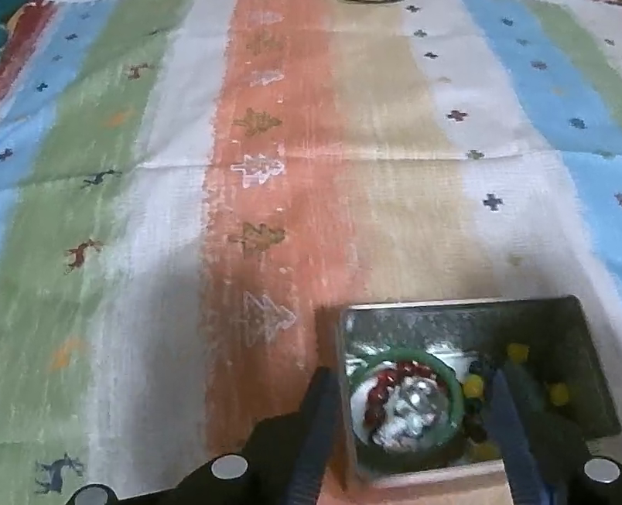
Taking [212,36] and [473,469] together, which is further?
[212,36]

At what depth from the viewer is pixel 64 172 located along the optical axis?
0.389 metres

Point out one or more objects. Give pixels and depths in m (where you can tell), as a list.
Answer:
- metal tray (585, 366): 0.233 m
- striped bedspread (329, 141): 0.408 m
- green bangle (407, 362)

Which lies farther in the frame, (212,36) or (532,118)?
(212,36)

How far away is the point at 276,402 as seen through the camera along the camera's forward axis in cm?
26.9

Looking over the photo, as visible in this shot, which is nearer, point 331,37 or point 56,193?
point 56,193

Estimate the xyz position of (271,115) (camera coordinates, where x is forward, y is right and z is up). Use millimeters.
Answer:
(428, -40, 125)

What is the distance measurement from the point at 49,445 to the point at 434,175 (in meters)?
0.356

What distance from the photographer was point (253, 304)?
0.309 metres

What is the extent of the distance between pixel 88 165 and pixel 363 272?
263 millimetres

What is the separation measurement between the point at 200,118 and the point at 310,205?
5.87 inches

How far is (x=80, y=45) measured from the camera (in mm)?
523

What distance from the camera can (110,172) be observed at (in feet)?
1.267

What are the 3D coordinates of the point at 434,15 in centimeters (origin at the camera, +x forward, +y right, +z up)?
(56.4, 15.0, 31.8)

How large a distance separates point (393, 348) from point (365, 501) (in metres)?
0.092

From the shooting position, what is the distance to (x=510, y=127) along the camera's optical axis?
42.9 cm

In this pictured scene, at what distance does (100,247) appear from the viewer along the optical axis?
1.114 ft

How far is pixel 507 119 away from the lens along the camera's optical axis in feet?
1.430
